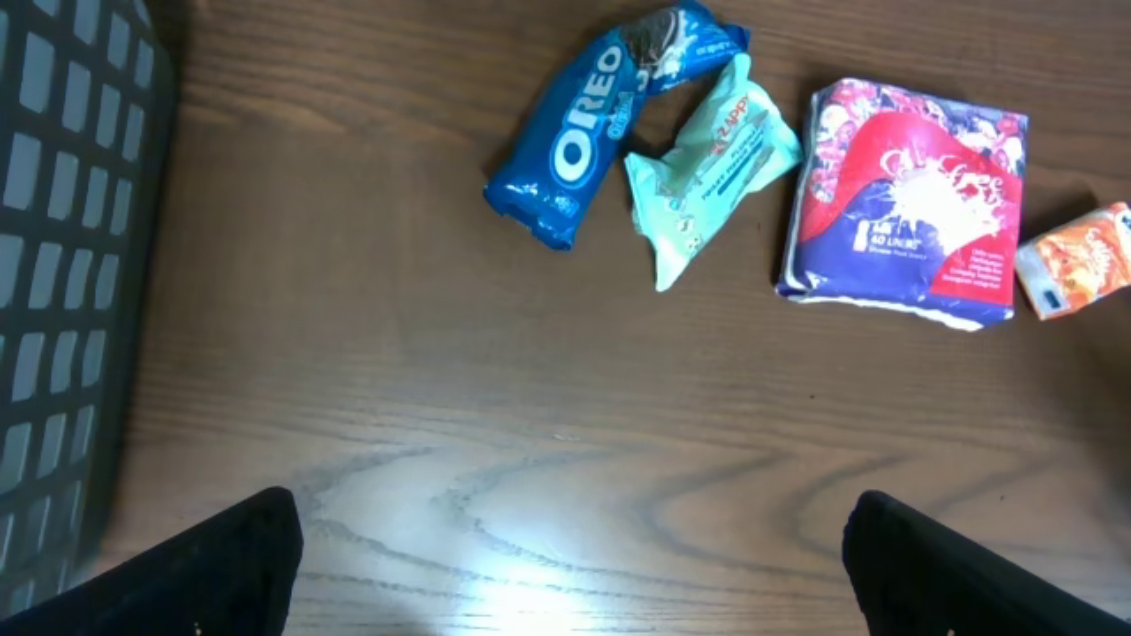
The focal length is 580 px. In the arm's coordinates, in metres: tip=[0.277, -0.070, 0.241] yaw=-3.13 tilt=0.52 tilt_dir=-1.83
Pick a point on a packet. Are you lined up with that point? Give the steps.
Packet: pixel (902, 246)
Going straight down, the gripper lands at: (505, 392)
Error right in the image ≈ 0.211 m
Error up in the image ≈ 0.085 m
Image right, in the arm's axes = (cos(yaw), sin(yaw)) = (cos(-3.13), sin(-3.13)) = (-1.000, -0.012)
Image up, in the arm's axes = (-sin(yaw), cos(yaw)) = (0.012, -1.000)
Move = error right × image right + error up × image up = 0.211 × (-1.000, -0.012) + 0.085 × (0.012, -1.000) = (-0.210, -0.088) m
Target = tip + move = (0.277, -0.070) + (-0.210, -0.088) = (0.067, -0.158) m
Distance to move = √((-0.210)² + (-0.088)²) = 0.228 m
Lined up (within 0.02 m)? 0.228 ≥ 0.02, so no
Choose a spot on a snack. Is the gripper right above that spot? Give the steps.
Snack: pixel (736, 151)
Going straight down, the gripper lands at: (505, 392)
Error right in the image ≈ 0.124 m
Error up in the image ≈ 0.138 m
Image right, in the arm's axes = (cos(yaw), sin(yaw)) = (cos(-3.13), sin(-3.13)) = (-1.000, -0.012)
Image up, in the arm's axes = (-sin(yaw), cos(yaw)) = (0.012, -1.000)
Move = error right × image right + error up × image up = 0.124 × (-1.000, -0.012) + 0.138 × (0.012, -1.000) = (-0.122, -0.139) m
Target = tip + move = (0.277, -0.070) + (-0.122, -0.139) = (0.155, -0.209) m
Distance to move = √((-0.122)² + (-0.139)²) = 0.185 m
Lined up (within 0.02 m)? 0.185 ≥ 0.02, so no
